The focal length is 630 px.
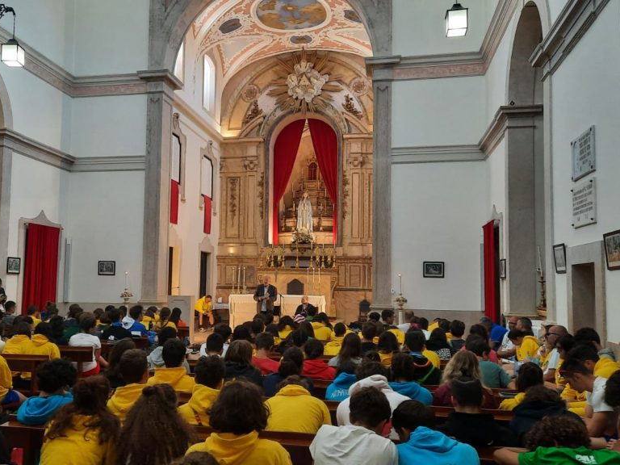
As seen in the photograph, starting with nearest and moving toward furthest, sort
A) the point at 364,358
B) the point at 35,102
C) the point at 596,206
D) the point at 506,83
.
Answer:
the point at 364,358
the point at 596,206
the point at 506,83
the point at 35,102

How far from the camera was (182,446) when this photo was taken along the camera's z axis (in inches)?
108

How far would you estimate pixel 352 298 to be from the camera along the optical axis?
20.9m

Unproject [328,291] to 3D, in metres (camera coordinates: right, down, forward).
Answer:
(0.59, 1.92, 20.62)

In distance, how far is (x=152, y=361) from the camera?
6.00m

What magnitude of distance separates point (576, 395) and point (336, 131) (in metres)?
18.0

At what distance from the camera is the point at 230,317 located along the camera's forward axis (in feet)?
59.8

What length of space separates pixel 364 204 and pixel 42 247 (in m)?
11.5

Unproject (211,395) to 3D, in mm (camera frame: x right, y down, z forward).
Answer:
(-606, 1001, 3806)

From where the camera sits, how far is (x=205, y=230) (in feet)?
66.4

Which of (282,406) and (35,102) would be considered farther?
(35,102)

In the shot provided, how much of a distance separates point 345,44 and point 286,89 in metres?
2.78

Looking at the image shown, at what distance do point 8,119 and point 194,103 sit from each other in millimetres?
7052

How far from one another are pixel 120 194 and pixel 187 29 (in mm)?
4298

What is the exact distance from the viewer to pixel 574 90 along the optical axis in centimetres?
735

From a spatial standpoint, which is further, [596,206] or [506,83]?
[506,83]

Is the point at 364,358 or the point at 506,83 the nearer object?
the point at 364,358

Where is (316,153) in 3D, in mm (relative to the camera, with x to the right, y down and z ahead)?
(235, -2806, 22384)

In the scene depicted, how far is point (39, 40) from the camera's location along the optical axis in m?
13.4

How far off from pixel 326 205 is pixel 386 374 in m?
18.6

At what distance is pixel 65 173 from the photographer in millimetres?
14564

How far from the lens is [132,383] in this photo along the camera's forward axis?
3833 mm

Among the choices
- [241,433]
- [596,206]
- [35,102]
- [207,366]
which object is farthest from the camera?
[35,102]
